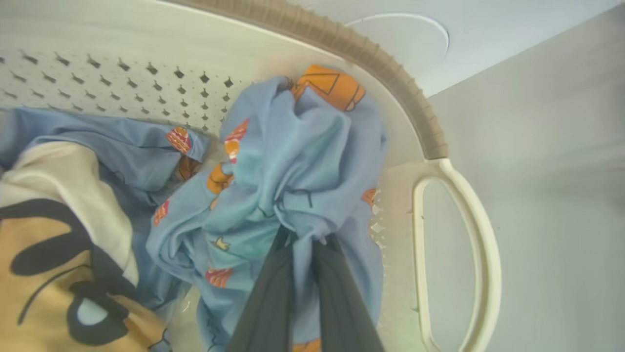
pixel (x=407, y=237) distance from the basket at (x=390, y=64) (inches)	4
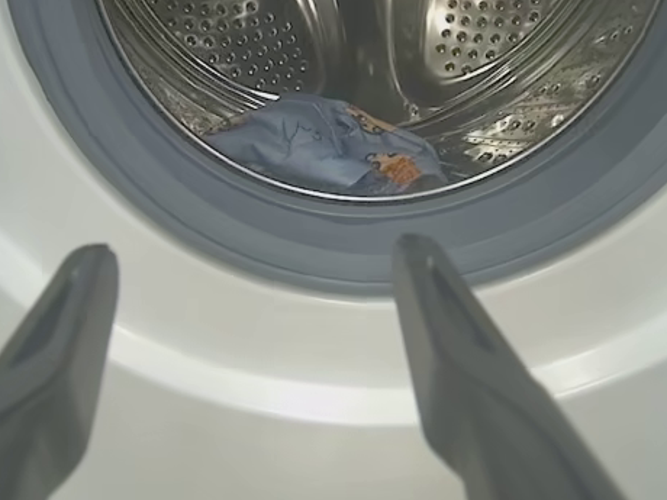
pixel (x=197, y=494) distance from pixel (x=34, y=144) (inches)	10
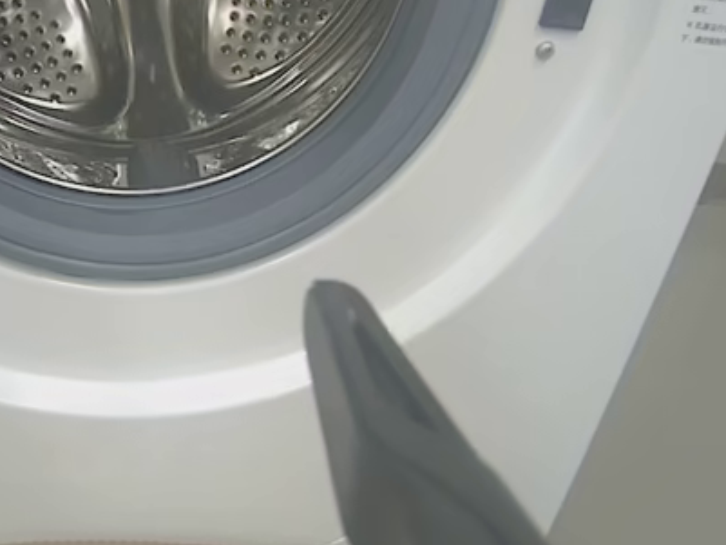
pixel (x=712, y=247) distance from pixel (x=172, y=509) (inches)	41
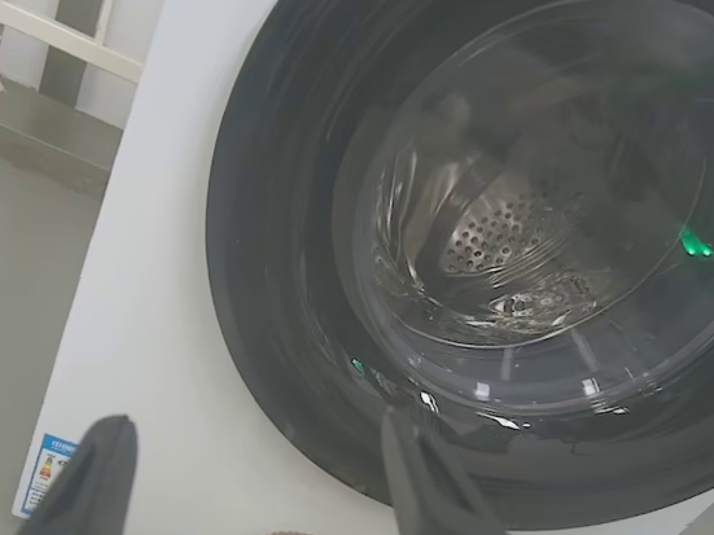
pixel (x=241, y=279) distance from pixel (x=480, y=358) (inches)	9
